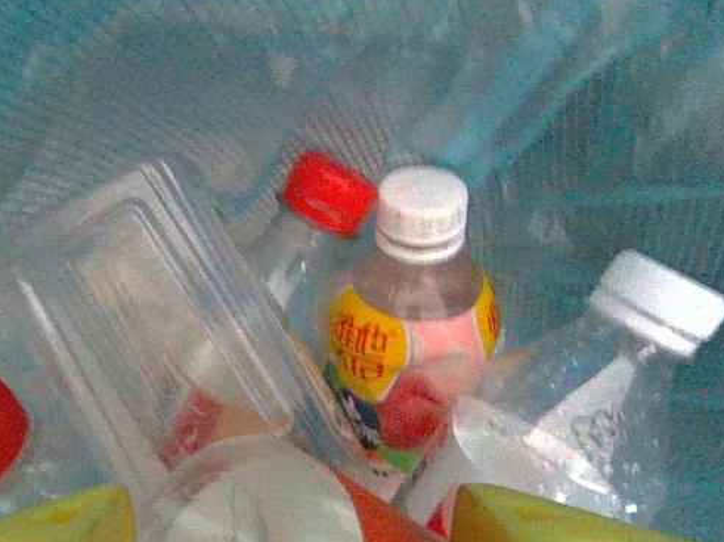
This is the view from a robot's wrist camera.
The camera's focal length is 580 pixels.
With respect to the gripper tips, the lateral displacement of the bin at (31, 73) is 2.3 in to the left.
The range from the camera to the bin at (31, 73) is 5.2 in.
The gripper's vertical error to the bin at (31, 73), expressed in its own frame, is 2.4 in up.
